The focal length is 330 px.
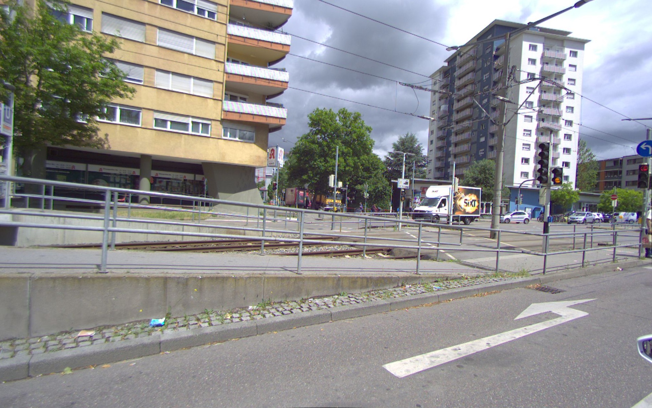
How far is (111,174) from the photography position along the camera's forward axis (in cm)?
2533

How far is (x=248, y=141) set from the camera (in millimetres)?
26289

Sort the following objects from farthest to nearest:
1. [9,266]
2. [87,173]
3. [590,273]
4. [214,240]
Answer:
[87,173] > [214,240] > [590,273] > [9,266]

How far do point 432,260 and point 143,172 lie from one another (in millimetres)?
22547

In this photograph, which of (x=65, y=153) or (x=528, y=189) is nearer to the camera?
(x=65, y=153)

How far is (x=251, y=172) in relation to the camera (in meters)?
27.8

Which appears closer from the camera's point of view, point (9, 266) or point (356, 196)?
point (9, 266)

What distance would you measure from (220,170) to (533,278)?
941 inches

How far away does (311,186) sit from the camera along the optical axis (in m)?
34.8

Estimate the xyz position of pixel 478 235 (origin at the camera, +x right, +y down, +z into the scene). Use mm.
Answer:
(7069, 1297, 15788)

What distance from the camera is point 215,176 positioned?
26431 mm

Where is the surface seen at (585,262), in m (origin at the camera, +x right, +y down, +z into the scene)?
(6.55, 1.38, 8.51)

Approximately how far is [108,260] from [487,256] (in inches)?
367

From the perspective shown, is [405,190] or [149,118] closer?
[149,118]

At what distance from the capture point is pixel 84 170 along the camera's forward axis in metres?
24.3

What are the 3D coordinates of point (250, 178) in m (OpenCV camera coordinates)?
(-6.43, -2.25, 27.71)

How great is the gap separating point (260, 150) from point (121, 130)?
9.50 m

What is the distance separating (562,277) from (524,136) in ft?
236

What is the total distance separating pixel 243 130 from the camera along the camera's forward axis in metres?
27.8

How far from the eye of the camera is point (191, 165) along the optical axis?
28428 mm

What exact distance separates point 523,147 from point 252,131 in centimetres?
6189

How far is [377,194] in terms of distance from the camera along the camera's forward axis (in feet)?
208

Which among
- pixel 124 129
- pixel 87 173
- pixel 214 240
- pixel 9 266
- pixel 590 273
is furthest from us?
pixel 87 173
